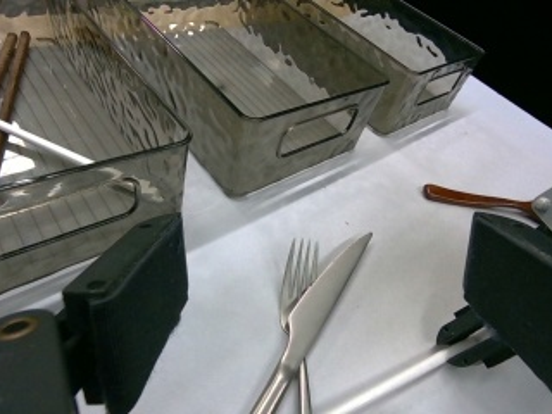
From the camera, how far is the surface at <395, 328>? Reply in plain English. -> 25 cm, roughly.
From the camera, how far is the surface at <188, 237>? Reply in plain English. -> 26 cm, roughly.
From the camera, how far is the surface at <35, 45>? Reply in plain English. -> 36 cm, roughly.
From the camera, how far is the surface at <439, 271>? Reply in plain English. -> 29 cm, roughly.
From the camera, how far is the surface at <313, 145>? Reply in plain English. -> 30 cm, roughly.
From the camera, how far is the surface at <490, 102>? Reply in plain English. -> 51 cm, roughly.
